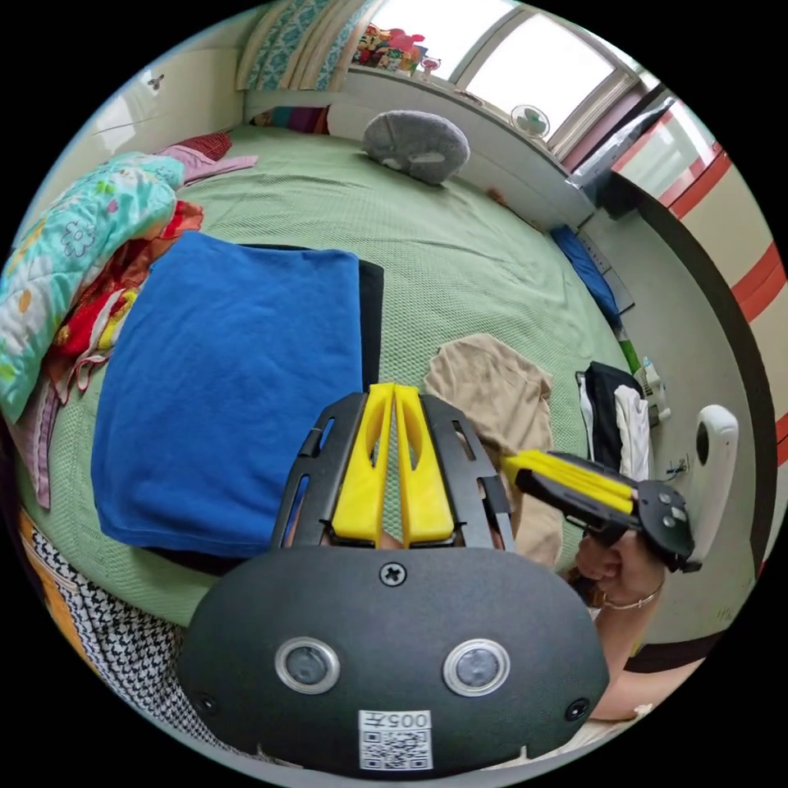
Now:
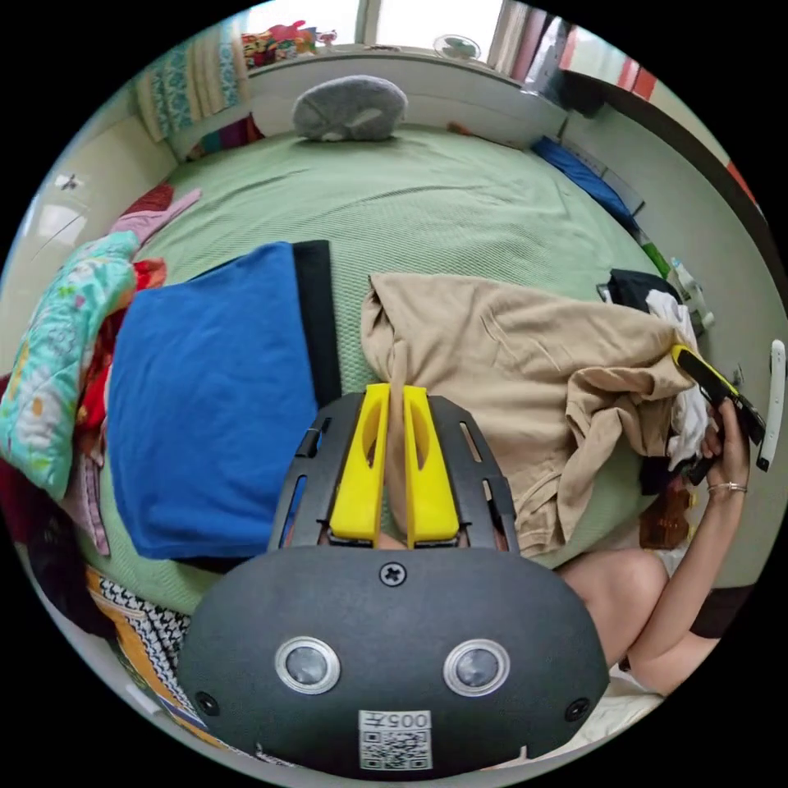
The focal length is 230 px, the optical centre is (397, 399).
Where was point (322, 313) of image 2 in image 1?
[371, 335]
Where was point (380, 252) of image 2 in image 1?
[420, 296]
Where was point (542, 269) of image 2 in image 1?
[537, 349]
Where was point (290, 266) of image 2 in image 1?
[357, 280]
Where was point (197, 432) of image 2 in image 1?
[228, 410]
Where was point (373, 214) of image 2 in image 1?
[418, 258]
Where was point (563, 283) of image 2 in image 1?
[551, 365]
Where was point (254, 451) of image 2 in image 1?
[295, 448]
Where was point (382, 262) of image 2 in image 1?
[421, 306]
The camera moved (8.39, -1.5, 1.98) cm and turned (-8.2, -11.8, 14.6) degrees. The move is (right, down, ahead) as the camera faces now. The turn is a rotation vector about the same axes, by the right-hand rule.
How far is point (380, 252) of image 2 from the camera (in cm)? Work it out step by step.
In image 1: (420, 296)
Lens distortion: too large to triangulate
Depth by eye ≈ 30.7 cm
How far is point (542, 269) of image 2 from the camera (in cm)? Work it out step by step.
In image 1: (537, 349)
Lens distortion: too large to triangulate
Depth by eye ≈ 34.4 cm
